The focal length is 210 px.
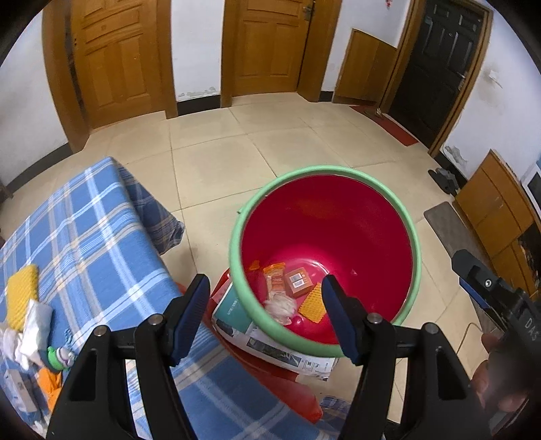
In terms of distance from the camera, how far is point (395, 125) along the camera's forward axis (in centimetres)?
185.7

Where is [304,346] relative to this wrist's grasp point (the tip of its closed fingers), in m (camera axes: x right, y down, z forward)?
(0.033, 0.075, 0.032)

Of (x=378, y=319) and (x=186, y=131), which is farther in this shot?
(x=186, y=131)

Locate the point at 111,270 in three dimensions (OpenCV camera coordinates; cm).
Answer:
(-15.3, 4.5, 15.7)

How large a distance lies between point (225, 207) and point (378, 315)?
2.881ft

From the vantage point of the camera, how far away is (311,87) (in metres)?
1.688

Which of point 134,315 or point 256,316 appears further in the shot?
point 256,316

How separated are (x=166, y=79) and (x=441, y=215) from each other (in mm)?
2147

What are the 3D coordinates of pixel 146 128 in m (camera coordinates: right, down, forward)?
(-0.915, -0.720, 1.258)

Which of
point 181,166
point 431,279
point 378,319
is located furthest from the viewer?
point 181,166

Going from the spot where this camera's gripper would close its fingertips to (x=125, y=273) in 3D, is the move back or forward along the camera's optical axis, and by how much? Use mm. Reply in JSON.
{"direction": "forward", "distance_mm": 28}

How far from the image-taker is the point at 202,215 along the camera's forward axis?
0.872 m

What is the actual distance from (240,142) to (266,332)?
3.976 ft

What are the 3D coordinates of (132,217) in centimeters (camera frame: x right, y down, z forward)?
(-15.1, -0.8, 19.7)

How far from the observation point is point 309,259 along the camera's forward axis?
0.457 metres

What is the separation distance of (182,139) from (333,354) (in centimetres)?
136.9

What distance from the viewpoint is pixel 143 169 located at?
1.007 meters

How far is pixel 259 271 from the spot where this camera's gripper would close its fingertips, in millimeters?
301

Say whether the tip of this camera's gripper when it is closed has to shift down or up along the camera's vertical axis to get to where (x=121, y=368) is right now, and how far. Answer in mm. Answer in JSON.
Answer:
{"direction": "down", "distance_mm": 24}

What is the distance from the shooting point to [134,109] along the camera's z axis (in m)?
1.302

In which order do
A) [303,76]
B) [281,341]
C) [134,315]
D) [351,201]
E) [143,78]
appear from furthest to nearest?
[303,76]
[143,78]
[351,201]
[281,341]
[134,315]

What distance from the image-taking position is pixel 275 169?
109.6cm

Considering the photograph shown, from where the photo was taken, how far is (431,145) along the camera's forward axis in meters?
1.566

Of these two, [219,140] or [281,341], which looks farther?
[219,140]

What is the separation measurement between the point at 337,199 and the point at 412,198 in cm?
116.8

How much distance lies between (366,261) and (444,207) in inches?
54.37

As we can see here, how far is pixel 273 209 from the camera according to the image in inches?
12.00
